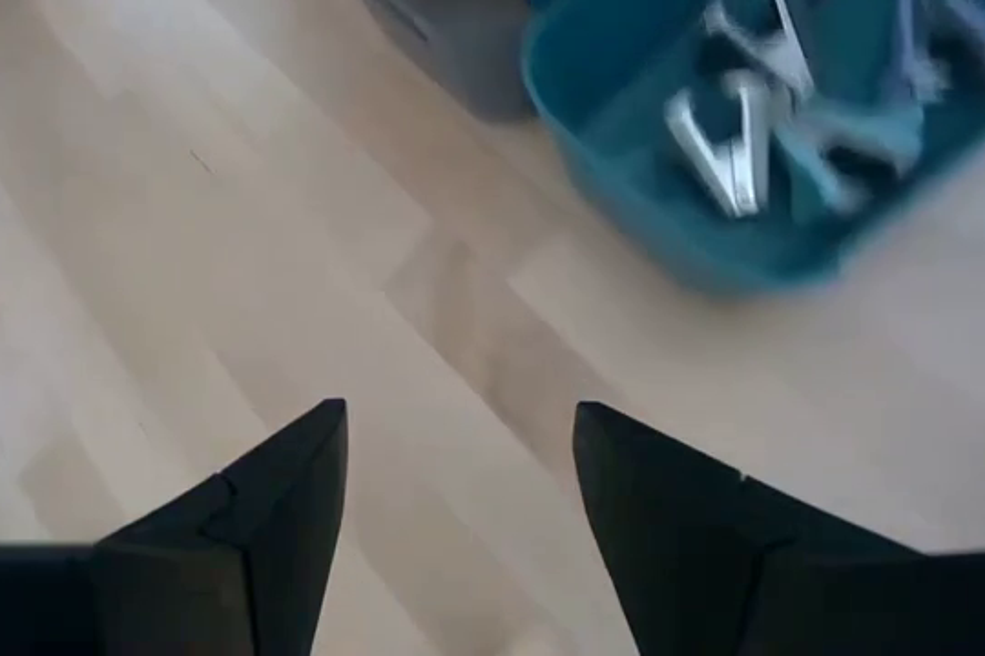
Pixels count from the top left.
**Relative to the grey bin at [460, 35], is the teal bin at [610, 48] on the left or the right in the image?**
right

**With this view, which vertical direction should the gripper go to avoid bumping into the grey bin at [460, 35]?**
down

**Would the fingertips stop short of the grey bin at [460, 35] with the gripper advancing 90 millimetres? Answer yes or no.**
Yes

